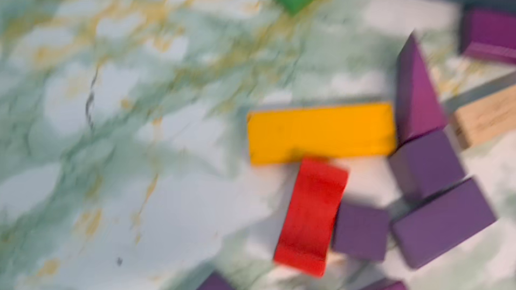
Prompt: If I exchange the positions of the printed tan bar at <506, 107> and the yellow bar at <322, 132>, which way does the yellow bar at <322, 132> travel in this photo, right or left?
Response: Right

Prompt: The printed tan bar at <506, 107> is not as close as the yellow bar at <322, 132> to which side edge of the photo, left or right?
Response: Left

